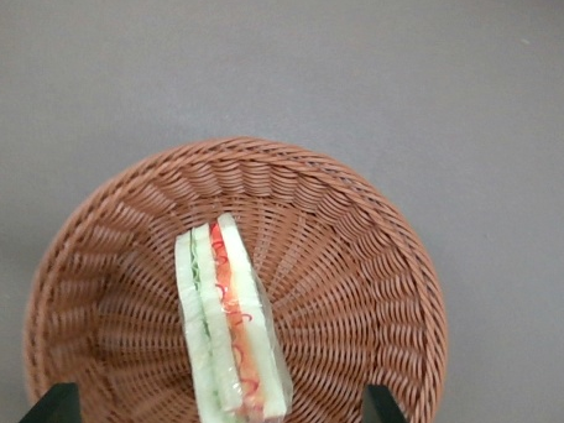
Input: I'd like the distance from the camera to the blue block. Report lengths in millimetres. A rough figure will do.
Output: no blue block in view
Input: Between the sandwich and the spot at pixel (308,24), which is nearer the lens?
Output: the sandwich
